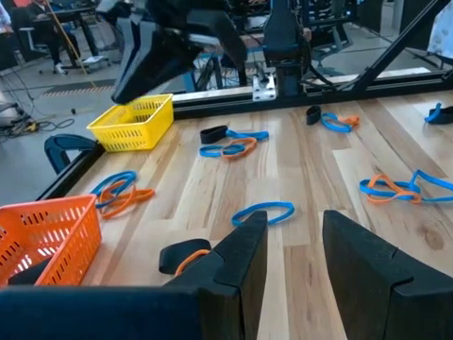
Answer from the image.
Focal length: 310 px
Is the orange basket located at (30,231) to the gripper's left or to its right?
left
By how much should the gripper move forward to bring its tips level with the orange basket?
20.9 centimeters
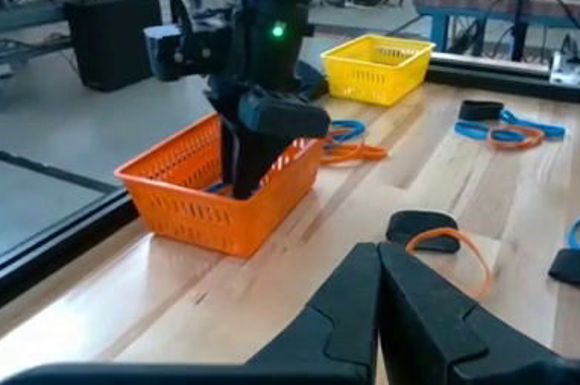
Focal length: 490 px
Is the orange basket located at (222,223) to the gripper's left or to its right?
left
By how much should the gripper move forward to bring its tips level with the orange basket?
20.9 centimeters
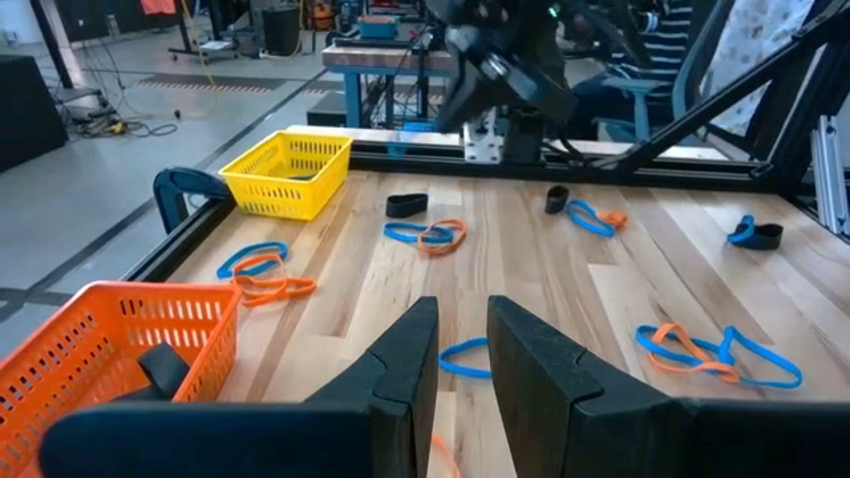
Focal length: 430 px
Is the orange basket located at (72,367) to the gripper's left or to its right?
left
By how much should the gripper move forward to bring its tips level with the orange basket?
14.1 centimeters
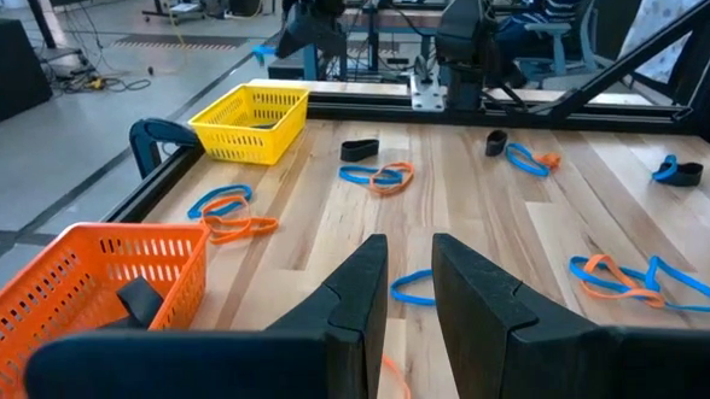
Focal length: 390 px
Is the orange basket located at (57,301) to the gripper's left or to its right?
left
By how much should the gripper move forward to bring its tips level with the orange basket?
14.0 centimeters
